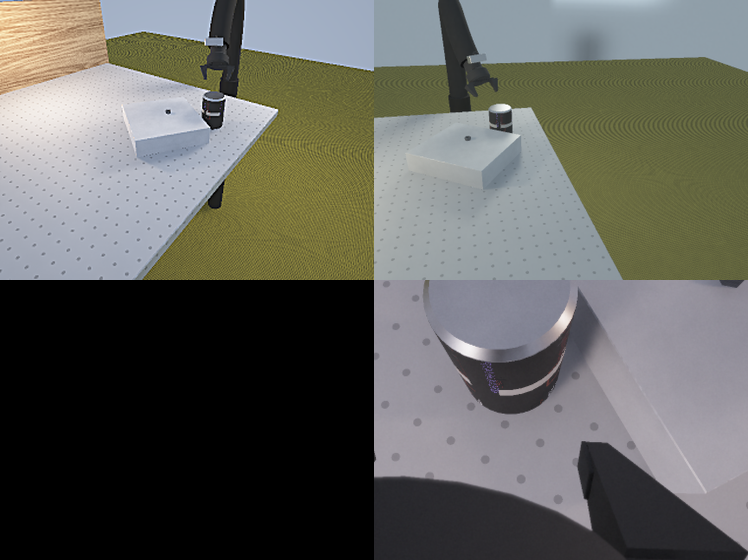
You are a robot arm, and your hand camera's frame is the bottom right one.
- The box, left of the hand or right of it?
1) left
2) right
- 2) right
- Compute the x-y correction (end-effector frame, no approach) needed to point the gripper at the can.
1) 6 millimeters right, 29 millimeters up
2) 6 millimeters right, 29 millimeters down
- 1) 6 millimeters right, 29 millimeters up
- What is the depth gap between the gripper fingertips and the box, along the approach direction only?
1) 190 millimeters
2) 106 millimeters
- 2) 106 millimeters
